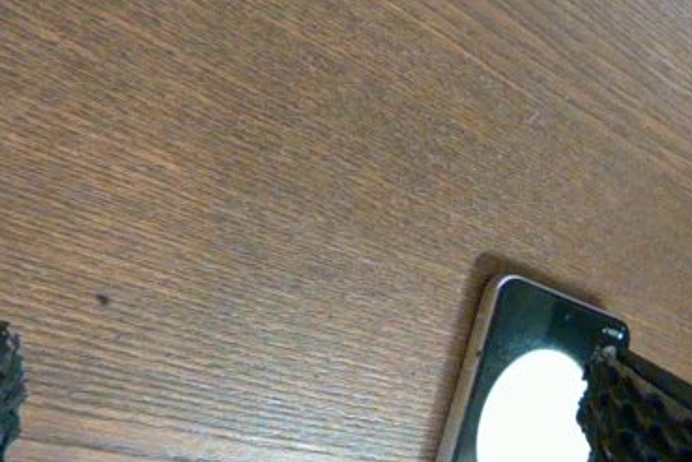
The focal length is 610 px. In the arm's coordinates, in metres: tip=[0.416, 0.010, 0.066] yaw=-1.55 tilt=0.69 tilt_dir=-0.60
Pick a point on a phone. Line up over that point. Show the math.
Phone: pixel (515, 451)
Going straight down, the gripper lands at: (185, 307)
Error right in the picture: about 0.115 m
Error up in the picture: about -0.055 m
Picture right, in the arm's axes = (cos(yaw), sin(yaw)) = (cos(-1.55), sin(-1.55)) = (0.021, -1.000)
Picture up, in the arm's axes = (-sin(yaw), cos(yaw)) = (1.000, 0.021)
Move = error right * picture right + error up * picture up = 0.115 * (0.021, -1.000) + (-0.055) * (1.000, 0.021) = (-0.053, -0.116) m
Goal = tip + move = (0.416, 0.010) + (-0.053, -0.116) = (0.363, -0.106) m
Distance to move = sqrt((-0.053)^2 + (-0.116)^2) = 0.128 m
Lined up before the move (within 0.02 m)? 0.128 >= 0.02, so no
